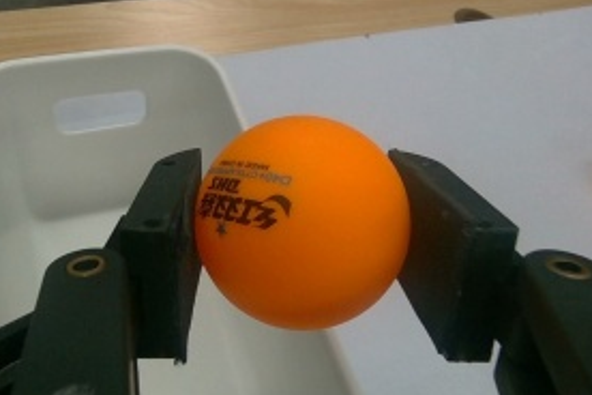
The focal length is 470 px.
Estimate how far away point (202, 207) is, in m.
0.09
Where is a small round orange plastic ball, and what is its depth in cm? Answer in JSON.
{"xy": [301, 222], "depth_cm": 8.0}
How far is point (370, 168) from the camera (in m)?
0.09
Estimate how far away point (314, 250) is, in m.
0.08
